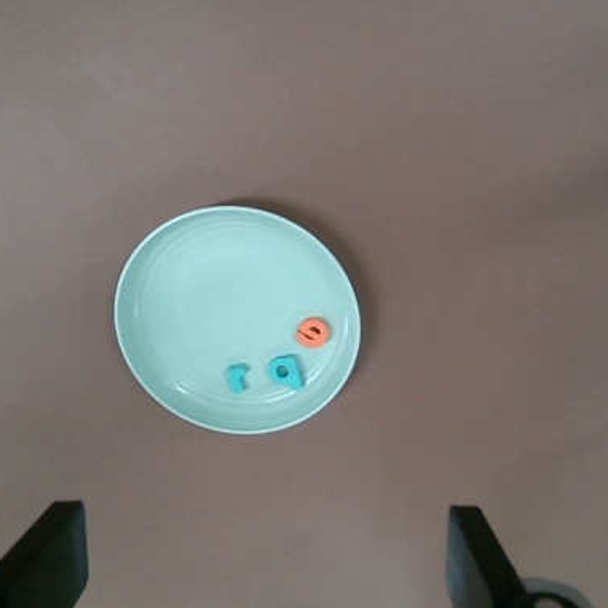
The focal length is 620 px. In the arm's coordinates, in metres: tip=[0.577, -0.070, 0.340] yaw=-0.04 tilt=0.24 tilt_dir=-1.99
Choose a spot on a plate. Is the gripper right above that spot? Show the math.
Plate: at (216, 296)
Where the gripper would land: (334, 226)
Gap right in the picture ≈ -0.097 m
Gap up in the picture ≈ -0.060 m
Picture right, in the arm's axes = (cos(yaw), sin(yaw)) = (cos(-0.04), sin(-0.04)) = (0.999, -0.040)
Picture up, in the arm's axes = (-sin(yaw), cos(yaw)) = (0.040, 0.999)
Move = gap right × picture right + gap up × picture up = -0.097 × (0.999, -0.040) + (-0.060) × (0.040, 0.999) = (-0.099, -0.056) m
Target = tip + move = (0.577, -0.070) + (-0.099, -0.056) = (0.478, -0.126) m
Distance to move = √((-0.099)² + (-0.056)²) = 0.114 m
Lined up (within 0.02 m)? 0.114 ≥ 0.02, so no
